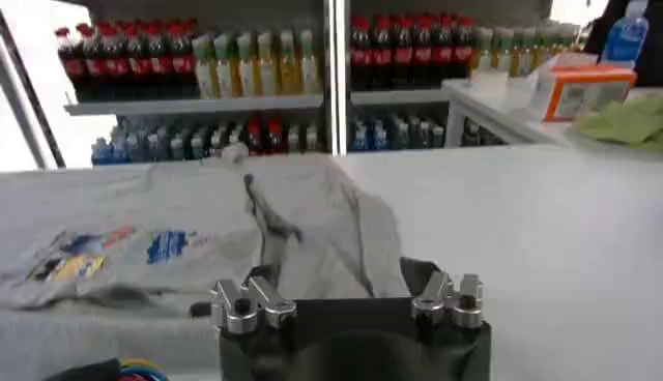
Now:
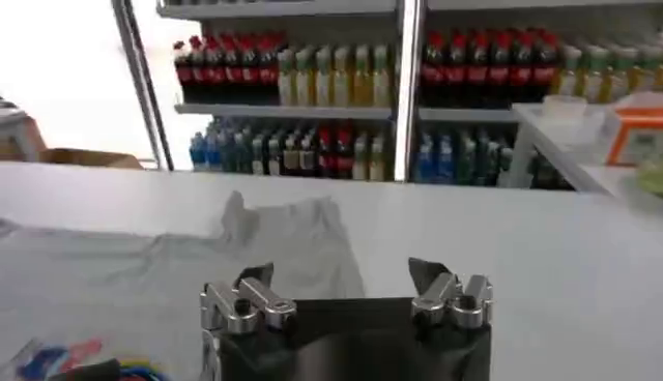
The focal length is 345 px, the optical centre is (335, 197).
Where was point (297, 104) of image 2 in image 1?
[221, 95]
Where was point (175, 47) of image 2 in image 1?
[58, 34]
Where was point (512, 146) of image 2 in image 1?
[441, 124]
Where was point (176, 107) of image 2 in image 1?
[67, 107]
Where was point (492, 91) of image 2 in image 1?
[419, 72]
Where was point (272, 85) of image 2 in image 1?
[189, 76]
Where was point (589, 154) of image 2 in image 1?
[529, 113]
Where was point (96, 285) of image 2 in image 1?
out of view
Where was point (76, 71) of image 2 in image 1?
out of view
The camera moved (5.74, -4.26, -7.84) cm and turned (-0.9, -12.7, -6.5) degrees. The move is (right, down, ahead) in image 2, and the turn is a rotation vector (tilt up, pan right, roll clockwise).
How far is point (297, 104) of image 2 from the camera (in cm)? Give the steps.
Match in image 1: (221, 95)
Lens distortion: small
Without the rotation = (221, 95) rotated by (0.9, 12.7, 6.5) degrees = (313, 86)
Shift in y = 86 - 104 = -18 px
Pixels from centre = 86 - 197 = -111 px
Depth = (focal length * move down - pixels from centre * move ahead) / shift = (345 * (-4.26) - (-111) * (-7.84)) / (-18) = (-1469.7 - 870.24) / (-18) = -2339.94 / (-18) = 130.0 cm
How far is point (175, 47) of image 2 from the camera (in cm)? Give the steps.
Match in image 1: (58, 34)
Lens distortion: small
Without the rotation = (58, 34) rotated by (0.9, 12.7, 6.5) degrees = (182, 26)
Shift in y = 26 - 47 = -21 px
Pixels from centre = 26 - 197 = -171 px
Depth = (focal length * move down - pixels from centre * move ahead) / shift = (345 * (-4.26) - (-171) * (-7.84)) / (-21) = (-1469.7 - 1340.64) / (-21) = -2810.34 / (-21) = 133.8 cm
